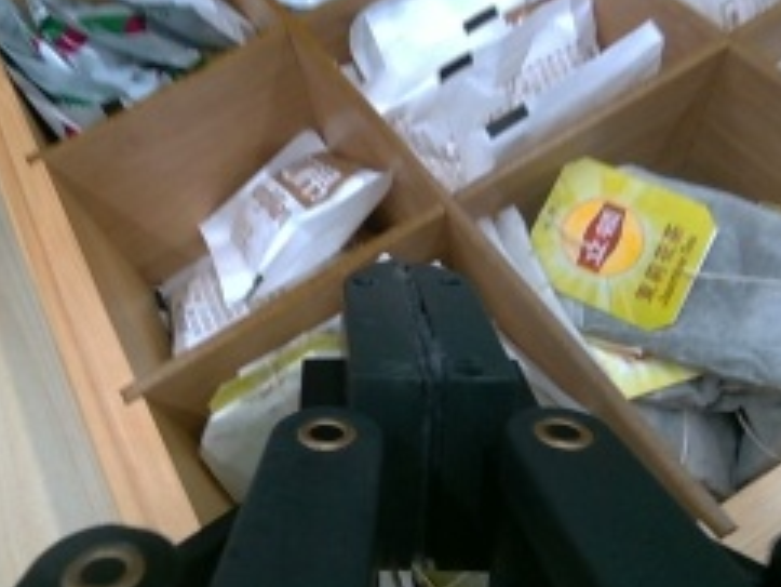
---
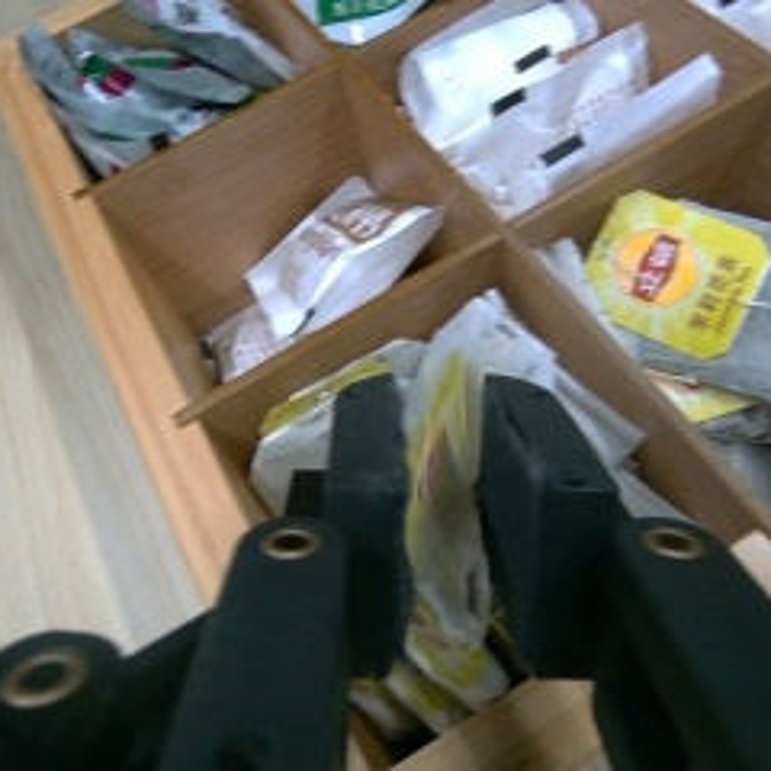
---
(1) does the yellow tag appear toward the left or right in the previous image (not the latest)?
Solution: right
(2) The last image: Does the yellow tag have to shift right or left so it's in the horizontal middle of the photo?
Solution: left
